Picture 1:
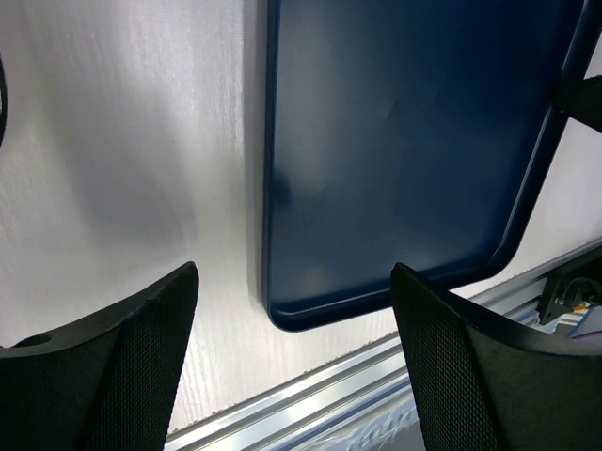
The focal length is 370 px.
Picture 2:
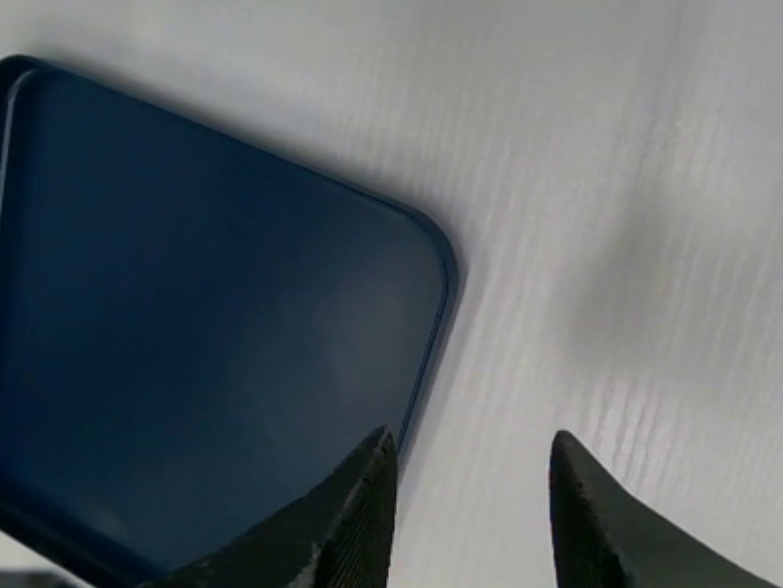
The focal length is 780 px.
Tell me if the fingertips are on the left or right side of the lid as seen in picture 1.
Left.
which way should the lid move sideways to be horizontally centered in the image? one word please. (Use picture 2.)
Right.
